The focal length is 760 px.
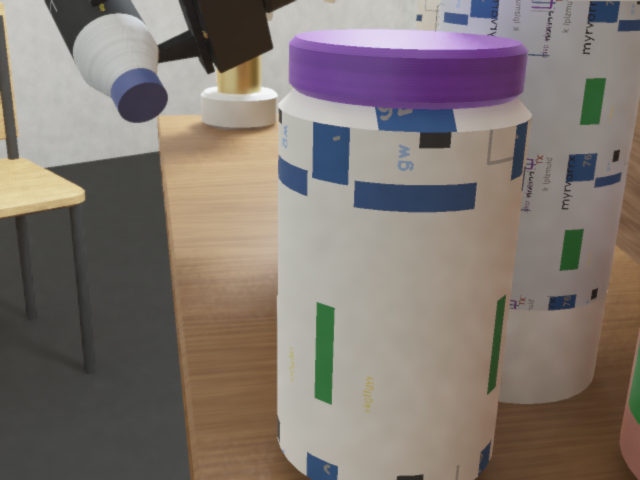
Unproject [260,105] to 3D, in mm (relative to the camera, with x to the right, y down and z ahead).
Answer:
(-61, -137, 772)

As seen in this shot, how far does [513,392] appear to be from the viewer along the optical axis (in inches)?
11.54

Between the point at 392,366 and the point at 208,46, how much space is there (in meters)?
0.34

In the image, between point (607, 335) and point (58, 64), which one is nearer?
point (607, 335)

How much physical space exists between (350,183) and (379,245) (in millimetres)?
18

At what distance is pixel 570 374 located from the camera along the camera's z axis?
295 millimetres

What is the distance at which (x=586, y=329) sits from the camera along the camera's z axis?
0.29m

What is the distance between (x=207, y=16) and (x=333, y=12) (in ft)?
14.20

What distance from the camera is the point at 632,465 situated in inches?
9.67

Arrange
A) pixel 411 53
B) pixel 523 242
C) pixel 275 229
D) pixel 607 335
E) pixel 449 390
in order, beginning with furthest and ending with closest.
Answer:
pixel 275 229
pixel 607 335
pixel 523 242
pixel 449 390
pixel 411 53

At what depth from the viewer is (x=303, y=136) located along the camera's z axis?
0.21 m

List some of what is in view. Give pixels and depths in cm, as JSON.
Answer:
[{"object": "bottle", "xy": [113, 54], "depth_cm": 43.3}]

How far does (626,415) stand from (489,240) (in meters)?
0.09

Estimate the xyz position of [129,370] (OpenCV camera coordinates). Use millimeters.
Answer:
(-471, 322, 1867)

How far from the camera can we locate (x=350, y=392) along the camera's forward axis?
0.22m

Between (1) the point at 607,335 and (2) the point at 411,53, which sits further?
(1) the point at 607,335

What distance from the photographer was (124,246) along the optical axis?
2.69 m

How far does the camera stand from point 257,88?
78.6 centimetres
